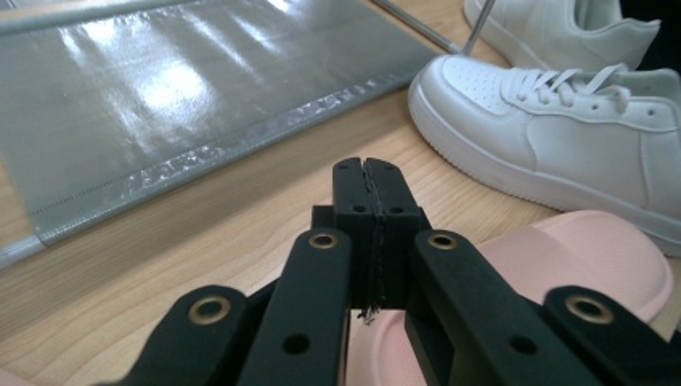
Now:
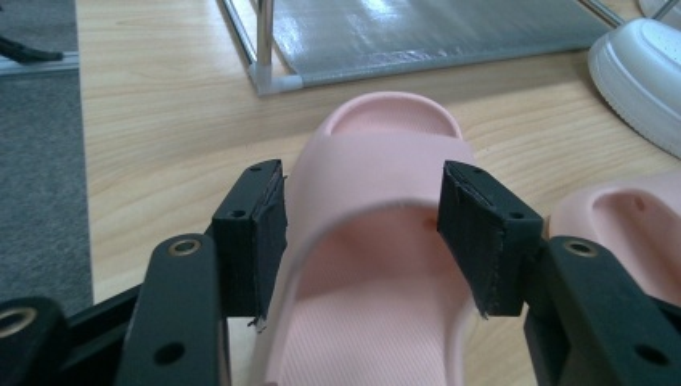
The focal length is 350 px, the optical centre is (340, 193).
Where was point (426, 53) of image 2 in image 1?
[219, 147]
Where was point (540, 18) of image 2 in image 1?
[363, 58]
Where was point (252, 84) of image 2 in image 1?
out of view
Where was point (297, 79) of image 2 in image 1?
[32, 242]
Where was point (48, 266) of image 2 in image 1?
out of view
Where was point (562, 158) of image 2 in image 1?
hidden
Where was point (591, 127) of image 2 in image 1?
[418, 183]
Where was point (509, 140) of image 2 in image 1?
hidden
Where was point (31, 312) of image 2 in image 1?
on the gripper
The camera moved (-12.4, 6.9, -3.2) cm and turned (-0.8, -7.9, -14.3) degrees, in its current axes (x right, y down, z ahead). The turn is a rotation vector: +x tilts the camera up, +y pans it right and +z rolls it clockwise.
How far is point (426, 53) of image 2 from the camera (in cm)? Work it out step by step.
Match in image 1: (219, 147)
Lens distortion: small
With the camera's turn undone = (219, 147) rotated by (0.8, 7.9, 14.3) degrees = (285, 122)
Disparity in x = 285 - 426 = -141 px
Pixels from centre = 285 - 340 = -55 px
Depth = (focal length · move right - pixels from centre · move ahead) / disparity = (350 · (-12.4) - (-55) · (-3.2)) / (-141) = (-4340 - 176) / (-141) = -4516 / (-141) = 32.0 cm
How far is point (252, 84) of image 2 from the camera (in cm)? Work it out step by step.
Match in image 1: out of view, so can't triangulate
Depth by eye ≈ 26.5 cm
